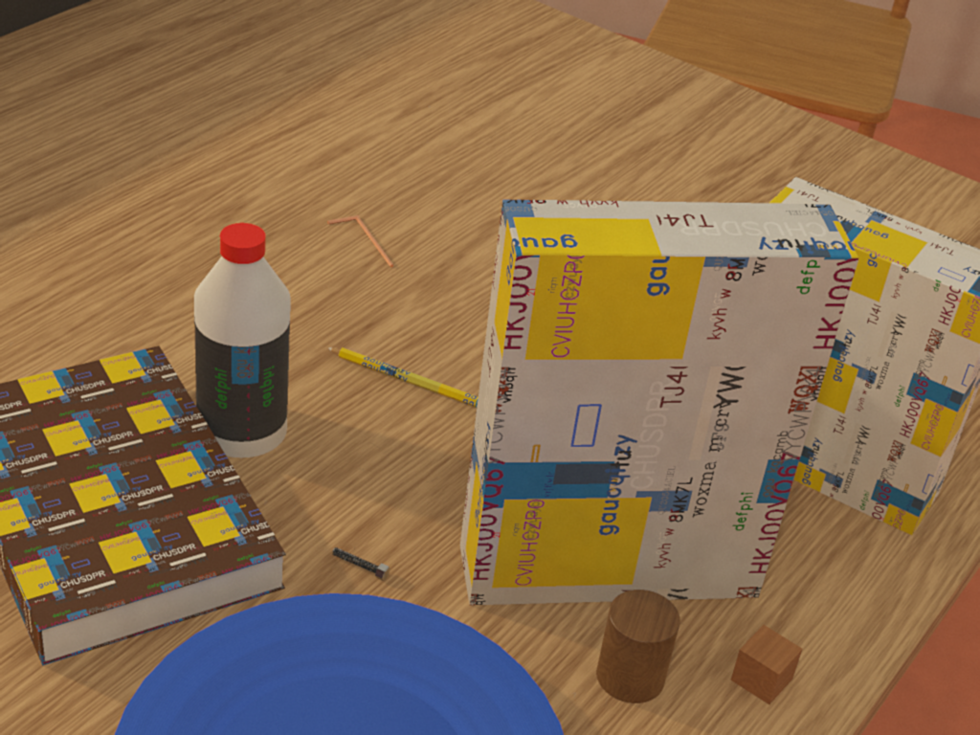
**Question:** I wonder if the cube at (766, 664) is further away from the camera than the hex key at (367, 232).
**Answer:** No

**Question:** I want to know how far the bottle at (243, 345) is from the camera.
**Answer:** 1073mm

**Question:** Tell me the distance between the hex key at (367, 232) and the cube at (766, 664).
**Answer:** 558mm

